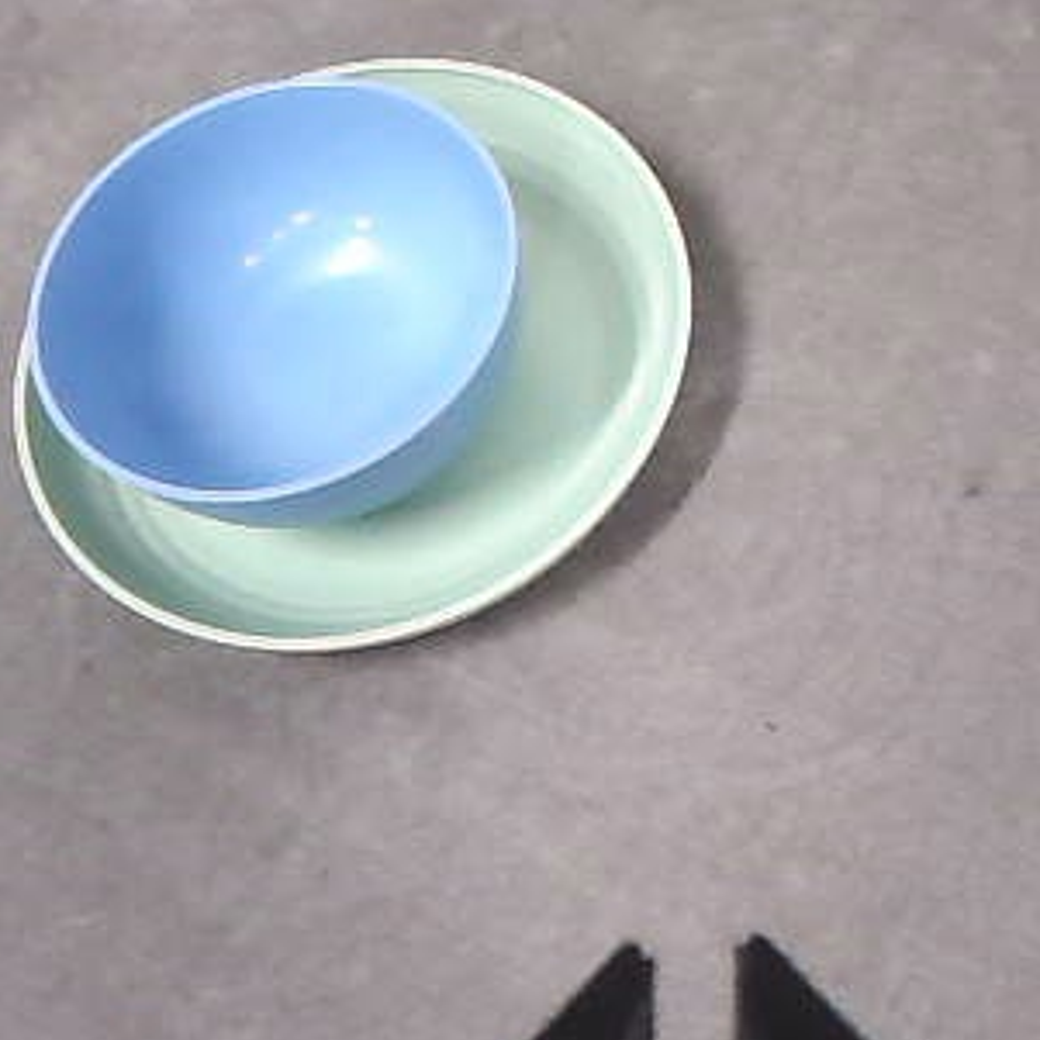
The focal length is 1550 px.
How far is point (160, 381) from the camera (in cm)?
45.3
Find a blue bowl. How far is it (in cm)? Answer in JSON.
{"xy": [271, 298], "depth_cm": 47.2}
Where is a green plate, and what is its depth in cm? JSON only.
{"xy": [602, 305], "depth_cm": 45.7}
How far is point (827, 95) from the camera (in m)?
0.49
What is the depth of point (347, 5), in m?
0.54
